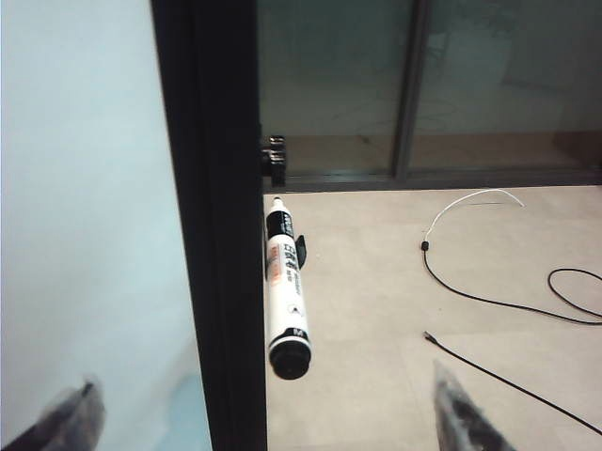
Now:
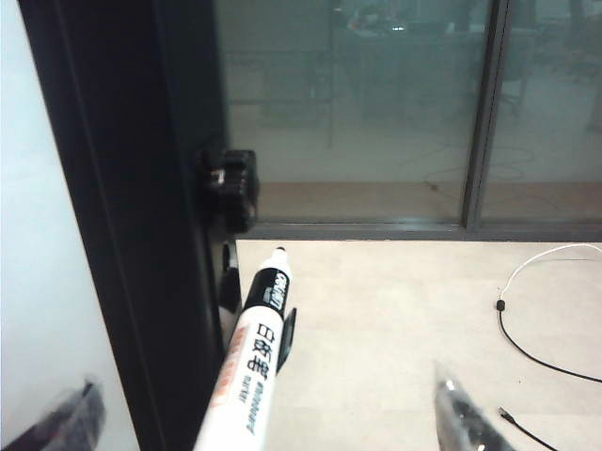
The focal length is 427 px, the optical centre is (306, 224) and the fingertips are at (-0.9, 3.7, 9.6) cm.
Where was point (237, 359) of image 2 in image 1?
[278, 263]
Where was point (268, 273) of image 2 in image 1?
[278, 214]
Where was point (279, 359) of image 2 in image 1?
[299, 263]
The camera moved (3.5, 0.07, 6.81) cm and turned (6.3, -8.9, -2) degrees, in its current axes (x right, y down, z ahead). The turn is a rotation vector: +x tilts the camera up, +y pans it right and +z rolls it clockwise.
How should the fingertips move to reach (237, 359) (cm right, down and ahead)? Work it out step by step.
In image 1: (278, 263)
Lens distortion: small
Corrected for the turn = (278, 263) rotated by (-6.3, 8.9, 2) degrees = (342, 311)
Shift in x = 342 - 237 = 105 px
Pixels from centre = 342 - 306 = 36 px
Depth = (focal length · move right - pixels from centre · move ahead) / shift = (427 · 3.5 - 36 · 6.81) / 105 = (1494.5 - 245.16) / 105 = 1249.34 / 105 = 11.9 cm
Right of the camera = (x - centre x) · depth / focal length = (237 - 306) · 11.9 / 427 = -1.9 cm
Down from the camera = (y - centre y) · depth / focal length = (359 - 224) · 11.9 / 427 = 3.8 cm
From the fingertips = (right, down, depth) - fingertips = (-1.9, 3.8, 11.9) - (-0.9, 3.7, 9.6) = (-1.0, 0.1, 2.3) cm
Is that point where the fingertips would close? no
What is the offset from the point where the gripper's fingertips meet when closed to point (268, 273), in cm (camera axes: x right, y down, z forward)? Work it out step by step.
In image 1: (278, 214)
Lens distortion: small
Corrected for the turn = (278, 214) rotated by (-6.3, 8.9, 2) degrees = (344, 261)
Shift in x = 344 - 268 = 76 px
Pixels from centre = 344 - 306 = 38 px
Depth = (focal length · move right - pixels from centre · move ahead) / shift = (427 · 3.5 - 38 · 6.81) / 76 = (1494.5 - 258.78) / 76 = 1235.72 / 76 = 16.3 cm
Right of the camera = (x - centre x) · depth / focal length = (268 - 306) · 16.3 / 427 = -1.5 cm
Down from the camera = (y - centre y) · depth / focal length = (273 - 224) · 16.3 / 427 = 1.9 cm
From the fingertips = (right, down, depth) - fingertips = (-1.5, 1.9, 16.3) - (-0.9, 3.7, 9.6) = (-0.6, -1.8, 6.7) cm
Is that point where the fingertips would close? no
